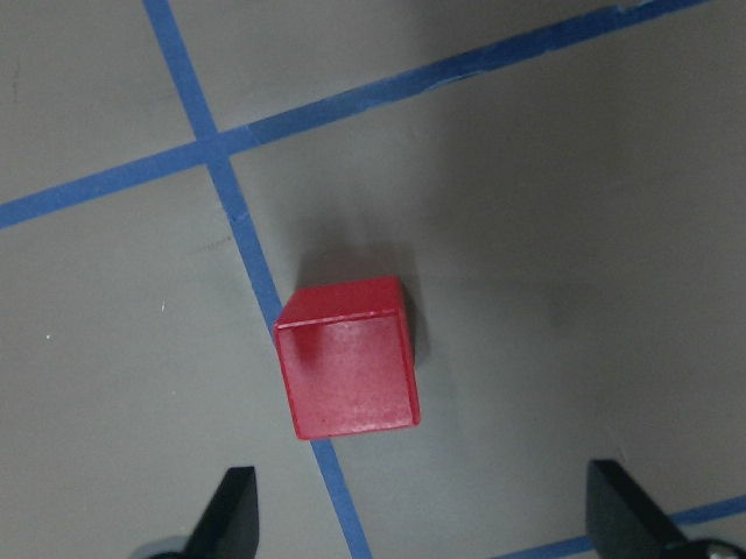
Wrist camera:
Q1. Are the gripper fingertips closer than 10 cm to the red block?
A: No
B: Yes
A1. B: Yes

